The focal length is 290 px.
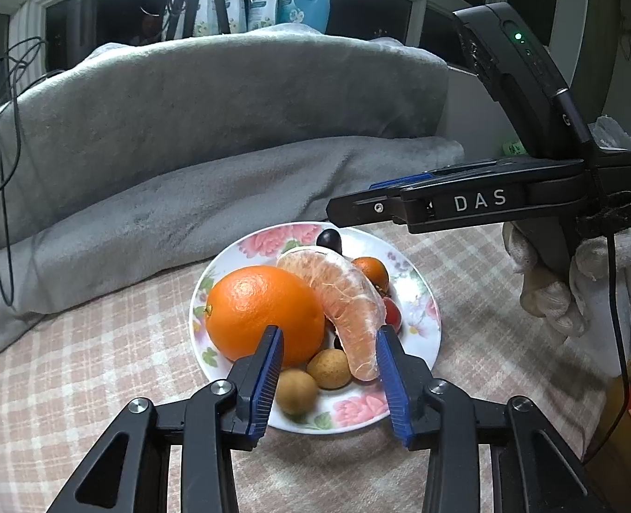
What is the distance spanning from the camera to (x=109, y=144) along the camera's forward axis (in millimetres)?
193

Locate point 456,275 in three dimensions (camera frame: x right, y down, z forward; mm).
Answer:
(146, 19, 274)

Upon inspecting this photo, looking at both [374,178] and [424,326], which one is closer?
[424,326]

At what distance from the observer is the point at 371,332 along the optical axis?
0.16 meters

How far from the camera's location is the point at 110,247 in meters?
0.20

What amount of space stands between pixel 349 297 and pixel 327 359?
40mm

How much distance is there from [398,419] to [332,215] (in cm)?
12.0

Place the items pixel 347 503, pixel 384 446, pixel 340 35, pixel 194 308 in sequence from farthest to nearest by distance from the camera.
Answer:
pixel 340 35 → pixel 194 308 → pixel 384 446 → pixel 347 503

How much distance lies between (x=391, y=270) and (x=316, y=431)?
0.480ft

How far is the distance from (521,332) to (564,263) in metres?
0.15

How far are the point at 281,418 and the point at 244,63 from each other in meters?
0.28

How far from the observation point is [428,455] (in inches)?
5.69

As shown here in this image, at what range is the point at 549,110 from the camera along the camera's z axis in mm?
78

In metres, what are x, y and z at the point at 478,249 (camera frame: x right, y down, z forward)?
(0.196, -0.008, 0.307)

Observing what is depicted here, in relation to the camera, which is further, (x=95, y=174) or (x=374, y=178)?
(x=374, y=178)

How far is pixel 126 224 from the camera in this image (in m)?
0.21

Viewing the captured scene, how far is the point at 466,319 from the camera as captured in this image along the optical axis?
232mm

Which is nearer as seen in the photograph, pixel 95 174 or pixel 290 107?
pixel 95 174

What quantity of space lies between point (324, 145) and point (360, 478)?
0.31 m

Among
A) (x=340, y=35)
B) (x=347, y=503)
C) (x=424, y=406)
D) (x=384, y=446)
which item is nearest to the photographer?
(x=424, y=406)

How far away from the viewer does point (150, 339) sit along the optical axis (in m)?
0.20

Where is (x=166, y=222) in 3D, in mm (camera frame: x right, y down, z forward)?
(-132, -30, 228)

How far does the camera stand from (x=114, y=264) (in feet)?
0.69
